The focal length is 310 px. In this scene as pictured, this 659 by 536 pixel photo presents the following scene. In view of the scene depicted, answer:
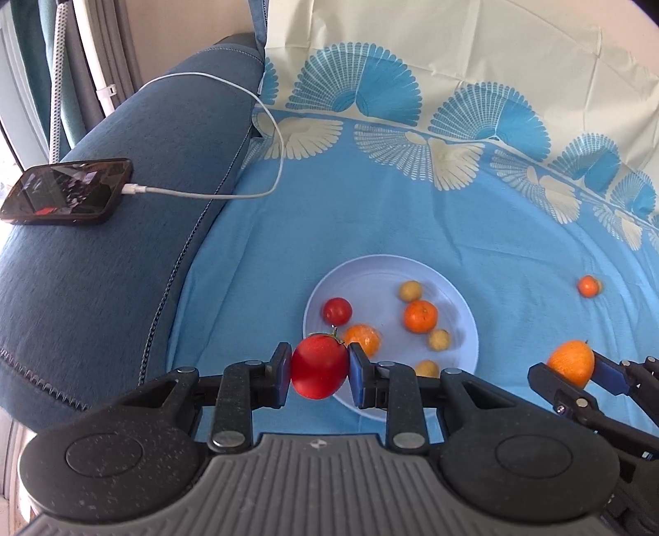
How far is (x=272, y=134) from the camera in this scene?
20.46 inches

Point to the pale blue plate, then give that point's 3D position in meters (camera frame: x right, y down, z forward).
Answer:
(363,270), at (0.048, -0.007, 0.357)

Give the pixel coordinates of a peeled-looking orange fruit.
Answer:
(365, 338)

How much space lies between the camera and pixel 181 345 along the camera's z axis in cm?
30.2

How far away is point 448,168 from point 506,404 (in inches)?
20.43

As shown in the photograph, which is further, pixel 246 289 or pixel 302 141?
pixel 302 141

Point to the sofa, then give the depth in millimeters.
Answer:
[124, 247], 228 millimeters

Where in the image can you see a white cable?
[226, 197]

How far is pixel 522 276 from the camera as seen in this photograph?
38.9cm

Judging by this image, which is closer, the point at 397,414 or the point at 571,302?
the point at 397,414

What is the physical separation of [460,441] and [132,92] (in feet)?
3.372

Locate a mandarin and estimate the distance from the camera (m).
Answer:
(420,316), 0.315 m

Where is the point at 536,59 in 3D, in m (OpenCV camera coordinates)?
(0.435, -0.437, 0.383)

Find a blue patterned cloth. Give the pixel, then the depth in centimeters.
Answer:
(474, 231), 43.2 centimeters

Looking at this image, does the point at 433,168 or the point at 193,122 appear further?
the point at 433,168

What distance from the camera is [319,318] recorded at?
1.052ft

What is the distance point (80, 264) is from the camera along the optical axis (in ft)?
0.627

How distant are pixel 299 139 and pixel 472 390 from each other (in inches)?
20.74

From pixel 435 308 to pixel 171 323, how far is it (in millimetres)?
302

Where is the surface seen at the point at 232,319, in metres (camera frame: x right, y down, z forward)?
(-0.099, 0.048, 0.327)

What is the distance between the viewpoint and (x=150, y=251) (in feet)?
0.865

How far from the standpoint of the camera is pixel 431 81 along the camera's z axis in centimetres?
47.3

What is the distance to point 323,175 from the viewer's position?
0.471 meters
